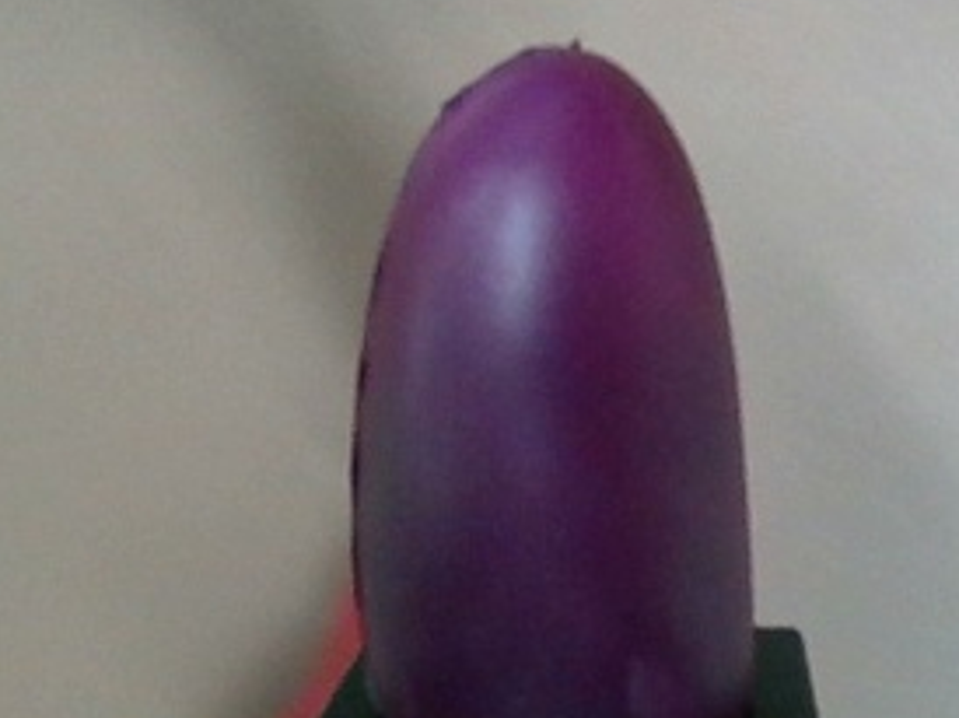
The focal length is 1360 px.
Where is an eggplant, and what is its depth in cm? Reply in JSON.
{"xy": [554, 530], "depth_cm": 11.4}
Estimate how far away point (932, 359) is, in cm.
31.2
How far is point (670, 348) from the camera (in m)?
0.118
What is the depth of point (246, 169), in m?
0.301
